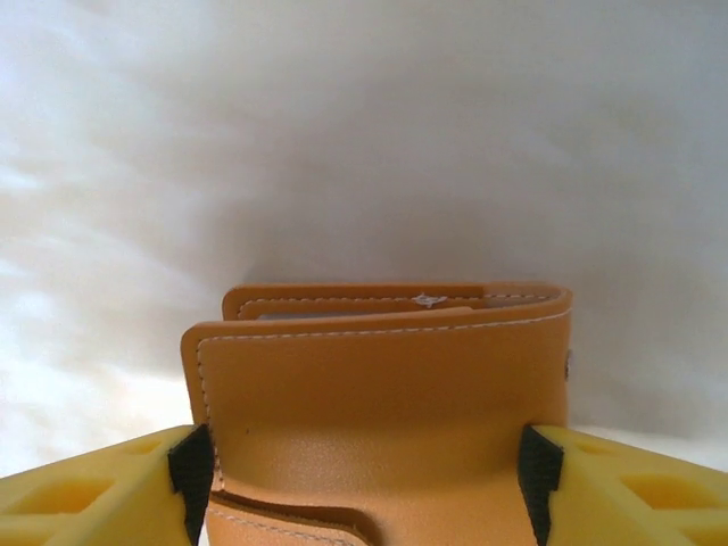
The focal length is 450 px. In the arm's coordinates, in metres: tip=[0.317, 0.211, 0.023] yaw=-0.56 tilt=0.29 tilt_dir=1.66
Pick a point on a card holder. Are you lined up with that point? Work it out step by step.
Card holder: pixel (387, 393)
Going straight down, the gripper lands at: (367, 446)
Error right in the picture ≈ 0.005 m
Error up in the picture ≈ 0.015 m
Picture right, in the arm's axes = (cos(yaw), sin(yaw)) = (cos(-0.56), sin(-0.56)) = (0.847, -0.531)
Picture up, in the arm's axes = (-sin(yaw), cos(yaw)) = (0.531, 0.847)
Move = error right × picture right + error up × picture up = 0.005 × (0.847, -0.531) + 0.015 × (0.531, 0.847) = (0.012, 0.010) m
Target = tip + move = (0.317, 0.211) + (0.012, 0.010) = (0.329, 0.221) m
Distance to move = √(0.012² + 0.010²) = 0.016 m
Lined up (within 0.02 m)? 0.016 < 0.02, so yes
